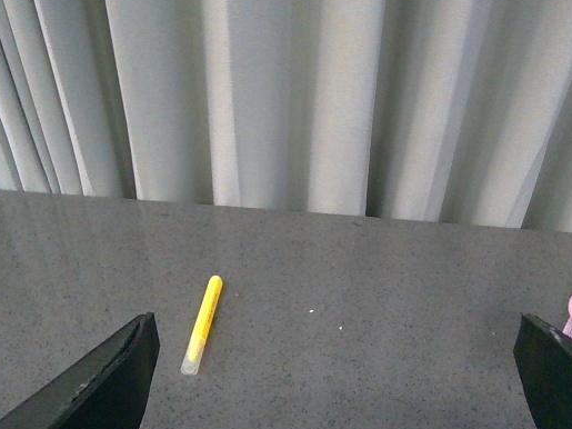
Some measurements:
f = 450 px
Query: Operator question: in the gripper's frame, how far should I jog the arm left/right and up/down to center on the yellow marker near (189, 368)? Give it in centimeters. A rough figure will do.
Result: 10 left; 23 down
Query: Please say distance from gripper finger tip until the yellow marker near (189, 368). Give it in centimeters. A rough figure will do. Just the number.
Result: 33
